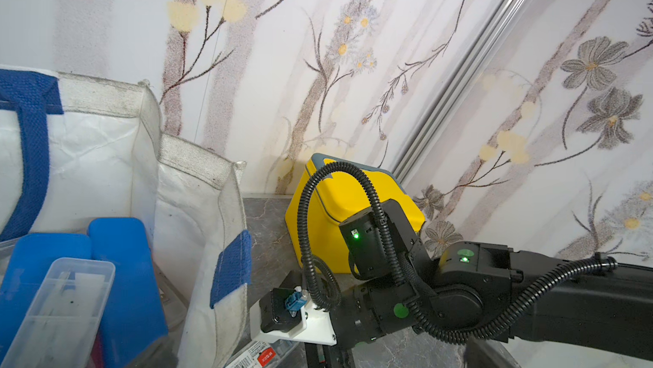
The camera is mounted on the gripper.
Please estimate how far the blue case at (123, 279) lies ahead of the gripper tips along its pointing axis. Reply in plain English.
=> About 141 millimeters, forward only.
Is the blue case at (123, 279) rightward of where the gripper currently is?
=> No
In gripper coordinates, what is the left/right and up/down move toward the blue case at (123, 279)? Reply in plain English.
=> It's 183 millimeters left and 105 millimeters down.
